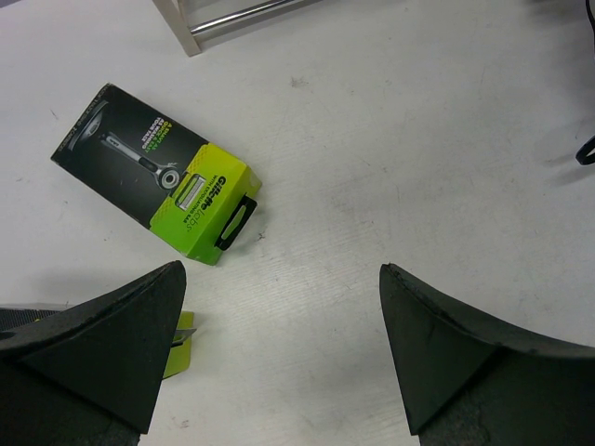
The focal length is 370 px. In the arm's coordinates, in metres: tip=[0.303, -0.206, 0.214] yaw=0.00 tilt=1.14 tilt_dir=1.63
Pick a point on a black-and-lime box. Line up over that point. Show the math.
Black-and-lime box: at (189, 190)
Where the gripper would land: (323, 298)
Error right in the image ~ -0.114 m
Error up in the image ~ 0.091 m
Image right, in the arm's axes = (cos(yaw), sin(yaw)) = (cos(0.00), sin(0.00)) = (1.000, 0.000)
Image up, in the arm's axes = (-sin(yaw), cos(yaw)) = (0.000, 1.000)
Move = error right * image right + error up * image up = -0.114 * (1.000, 0.000) + 0.091 * (0.000, 1.000) = (-0.114, 0.091) m
New position = tip + move = (0.303, -0.206) + (-0.114, 0.091) = (0.189, -0.115) m
Distance to move = sqrt((-0.114)**2 + 0.091**2) = 0.146 m
Lined up to begin with (within 0.02 m)? 0.146 >= 0.02, so no
